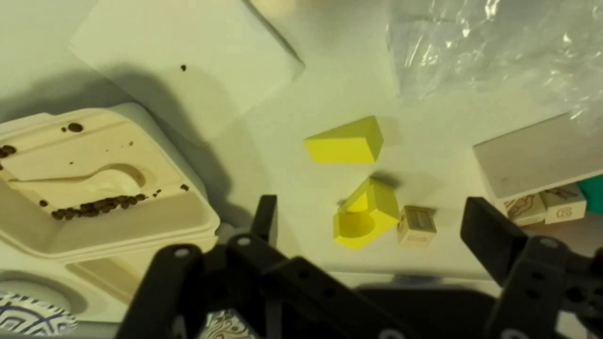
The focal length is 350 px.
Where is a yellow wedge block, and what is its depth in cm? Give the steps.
Location: (343, 150)
Edge pixels: (312, 159), (382, 135)
Apparent size = sqrt((382 - 312)**2 + (159 - 135)**2) = 74 px
Actual size ~ 6.5 cm
Depth = focal length * actual size / apparent size = 350 * 6.5 / 74 = 30.7 cm
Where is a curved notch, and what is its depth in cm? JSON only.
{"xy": [384, 205], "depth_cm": 31.0}
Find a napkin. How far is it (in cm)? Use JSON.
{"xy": [189, 56], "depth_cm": 25.0}
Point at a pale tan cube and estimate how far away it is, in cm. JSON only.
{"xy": [417, 226], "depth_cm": 34.5}
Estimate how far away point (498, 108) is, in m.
0.272
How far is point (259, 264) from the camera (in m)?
0.100
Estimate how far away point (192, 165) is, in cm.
33.1
